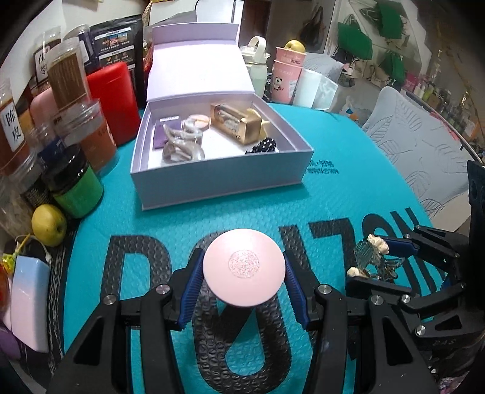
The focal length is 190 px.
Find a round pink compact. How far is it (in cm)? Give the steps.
Position in the image: (244, 268)
Edge pixels: (202, 268), (285, 268)
Size in the image = 285 - 202 = 83 px
True size: about 4.9 cm
Distance = focal length * true size / size in the image = 190 * 4.9 / 83 = 11.2 cm
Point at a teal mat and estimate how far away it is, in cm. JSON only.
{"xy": [212, 218], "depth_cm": 20.9}
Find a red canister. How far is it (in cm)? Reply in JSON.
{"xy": [112, 103], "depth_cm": 21.9}
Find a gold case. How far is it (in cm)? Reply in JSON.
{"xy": [236, 121], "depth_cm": 28.8}
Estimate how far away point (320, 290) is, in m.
0.07
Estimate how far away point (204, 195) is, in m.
0.22
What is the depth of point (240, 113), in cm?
29.1
